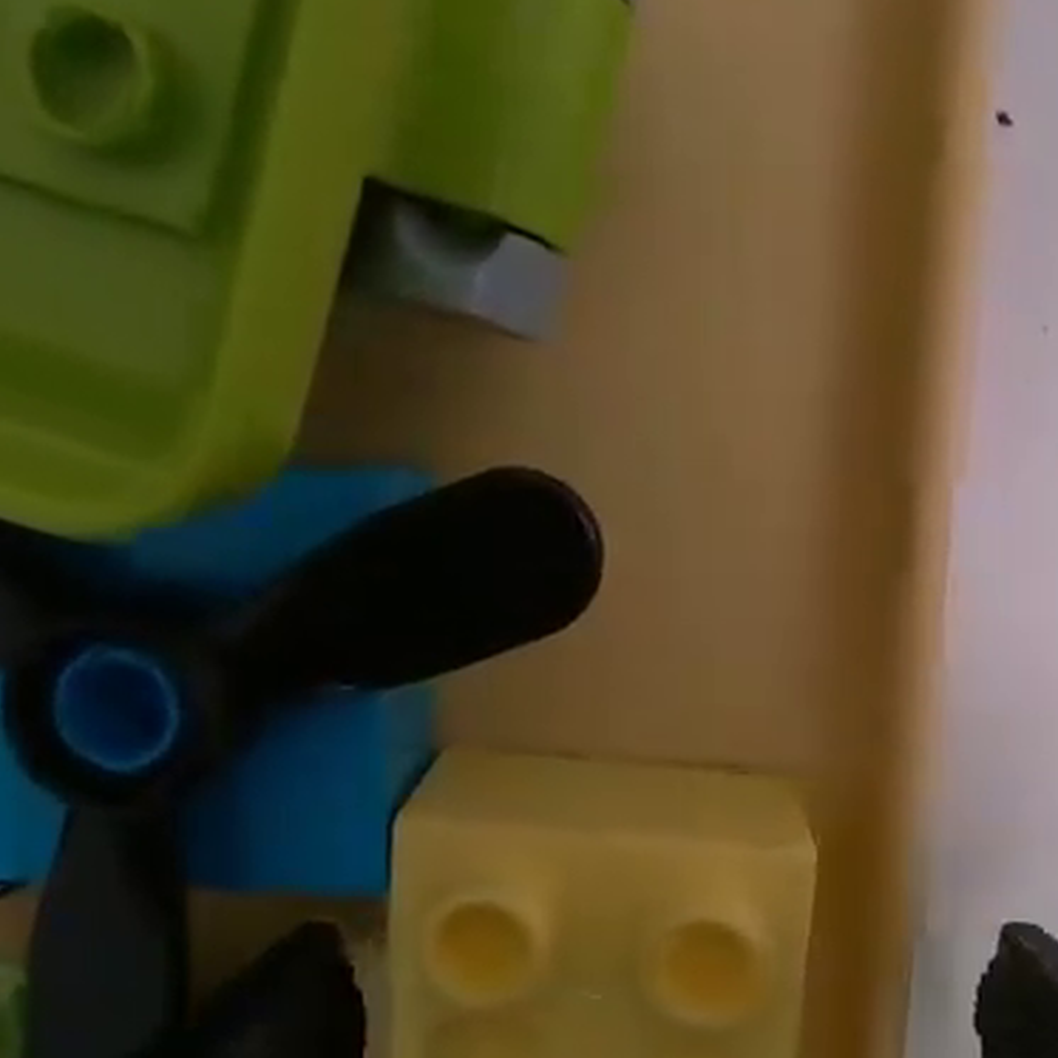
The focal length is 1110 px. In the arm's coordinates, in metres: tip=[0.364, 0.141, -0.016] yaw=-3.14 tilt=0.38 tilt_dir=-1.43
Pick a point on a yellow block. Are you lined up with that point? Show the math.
Yellow block: at (599, 1002)
Spot straight below the gripper: (665, 985)
Error right in the picture ≈ -0.004 m
Error up in the picture ≈ 0.003 m
Picture right, in the arm's axes = (cos(yaw), sin(yaw)) = (cos(-3.14), sin(-3.14)) = (-1.000, -0.002)
Picture up, in the arm's axes = (-sin(yaw), cos(yaw)) = (0.002, -1.000)
Move = error right × picture right + error up × picture up = -0.004 × (-1.000, -0.002) + 0.003 × (0.002, -1.000) = (0.004, -0.003) m
New position = tip + move = (0.364, 0.141) + (0.004, -0.003) = (0.368, 0.138) m
Length of the move = √(0.004² + (-0.003)²) = 0.005 m
Lined up (within 0.02 m)? 0.005 < 0.02, so yes
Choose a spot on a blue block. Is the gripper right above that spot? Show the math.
Blue block: at (310, 795)
Spot straight below the gripper: (665, 985)
Error right in the picture ≈ -0.026 m
Error up in the picture ≈ 0.019 m
Picture right, in the arm's axes = (cos(yaw), sin(yaw)) = (cos(-3.14), sin(-3.14)) = (-1.000, -0.002)
Picture up, in the arm's axes = (-sin(yaw), cos(yaw)) = (0.002, -1.000)
Move = error right × picture right + error up × picture up = -0.026 × (-1.000, -0.002) + 0.019 × (0.002, -1.000) = (0.026, -0.019) m
New position = tip + move = (0.364, 0.141) + (0.026, -0.019) = (0.390, 0.122) m
Length of the move = √(0.026² + (-0.019)²) = 0.032 m
Lined up (within 0.02 m)? 0.032 ≥ 0.02, so no
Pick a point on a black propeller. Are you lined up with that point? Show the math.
Black propeller: at (412, 582)
Spot straight below the gripper: (665, 985)
Error right in the picture ≈ -0.017 m
Error up in the picture ≈ 0.036 m
Picture right, in the arm's axes = (cos(yaw), sin(yaw)) = (cos(-3.14), sin(-3.14)) = (-1.000, -0.002)
Picture up, in the arm's axes = (-sin(yaw), cos(yaw)) = (0.002, -1.000)
Move = error right × picture right + error up × picture up = -0.017 × (-1.000, -0.002) + 0.036 × (0.002, -1.000) = (0.017, -0.036) m
New position = tip + move = (0.364, 0.141) + (0.017, -0.036) = (0.381, 0.105) m
Length of the move = √(0.017² + (-0.036)²) = 0.040 m
Lined up (within 0.02 m)? 0.040 ≥ 0.02, so no
